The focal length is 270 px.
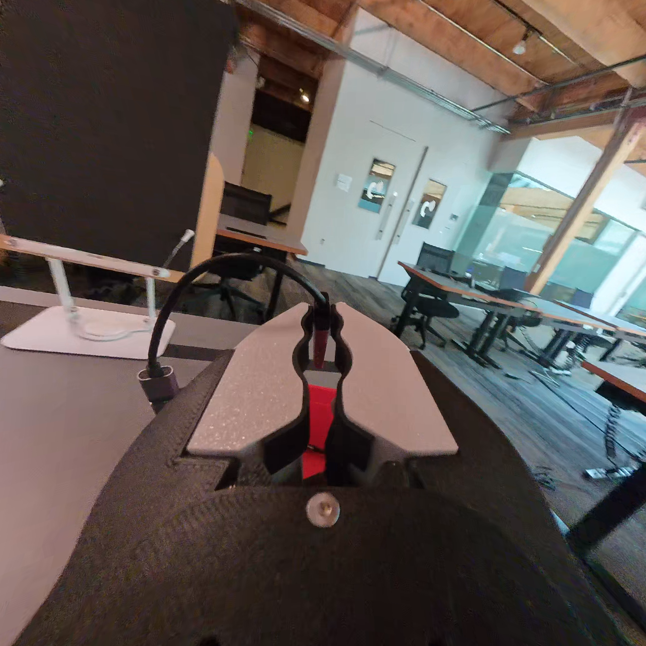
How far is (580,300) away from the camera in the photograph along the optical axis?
3.77 m

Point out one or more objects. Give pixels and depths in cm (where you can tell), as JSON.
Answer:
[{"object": "grey table", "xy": [70, 419], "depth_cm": 35.4}, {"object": "small dark hub", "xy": [159, 383], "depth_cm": 18.7}, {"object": "black usb-c cable", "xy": [223, 262]}]

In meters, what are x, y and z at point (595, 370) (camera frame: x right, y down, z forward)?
(1.196, 0.208, 1.192)

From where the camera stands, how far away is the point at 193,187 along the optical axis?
0.46 m

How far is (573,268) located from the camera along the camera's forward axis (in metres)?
4.79

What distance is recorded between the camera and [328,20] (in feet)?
12.88

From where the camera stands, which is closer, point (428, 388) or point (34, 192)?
point (428, 388)

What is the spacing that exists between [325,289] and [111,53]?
11.334ft

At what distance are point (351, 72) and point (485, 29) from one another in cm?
165.4

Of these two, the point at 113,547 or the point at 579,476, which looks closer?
the point at 113,547

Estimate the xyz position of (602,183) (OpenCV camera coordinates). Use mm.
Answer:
(3477, -1729, 3368)

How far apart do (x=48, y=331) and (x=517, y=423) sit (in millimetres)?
2637

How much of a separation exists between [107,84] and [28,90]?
101 millimetres

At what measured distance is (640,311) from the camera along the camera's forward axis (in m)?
4.79

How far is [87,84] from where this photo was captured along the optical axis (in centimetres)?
40.2

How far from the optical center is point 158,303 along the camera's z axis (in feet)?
6.82

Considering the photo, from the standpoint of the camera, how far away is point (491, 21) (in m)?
3.13

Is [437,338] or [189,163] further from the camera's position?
[437,338]
